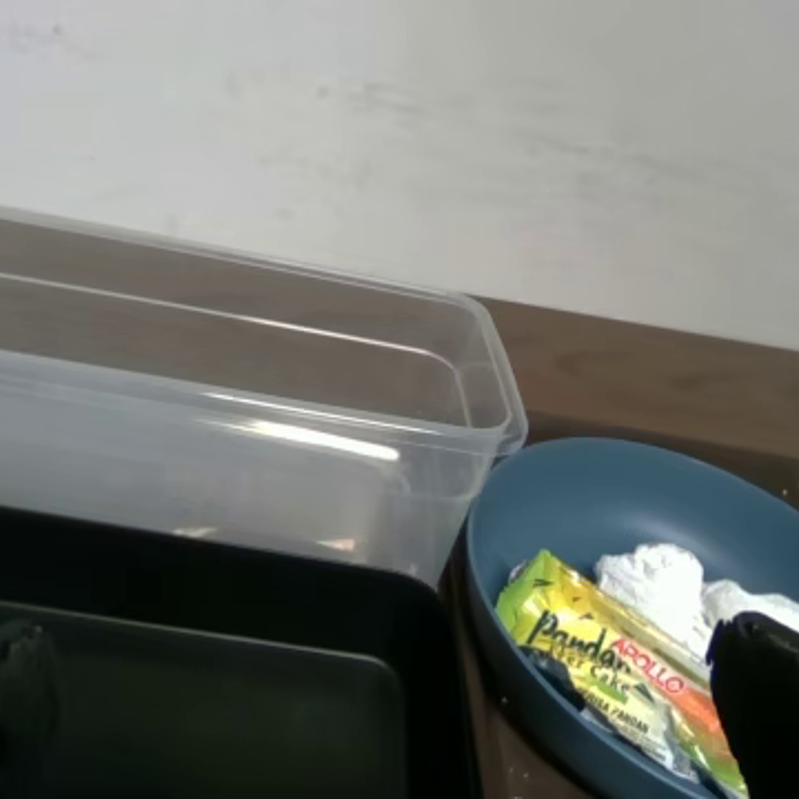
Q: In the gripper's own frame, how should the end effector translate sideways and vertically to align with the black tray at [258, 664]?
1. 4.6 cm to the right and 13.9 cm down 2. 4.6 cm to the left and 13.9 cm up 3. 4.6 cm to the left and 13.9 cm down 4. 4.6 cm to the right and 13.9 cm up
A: 3
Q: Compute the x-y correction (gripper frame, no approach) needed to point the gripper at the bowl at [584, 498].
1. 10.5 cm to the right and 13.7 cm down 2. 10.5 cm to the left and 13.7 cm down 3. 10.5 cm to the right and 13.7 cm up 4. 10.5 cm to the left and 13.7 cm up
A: 1
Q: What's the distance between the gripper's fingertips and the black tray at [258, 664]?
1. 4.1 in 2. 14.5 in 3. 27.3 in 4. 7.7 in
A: 4
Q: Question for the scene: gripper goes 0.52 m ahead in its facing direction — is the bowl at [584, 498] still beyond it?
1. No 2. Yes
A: 1
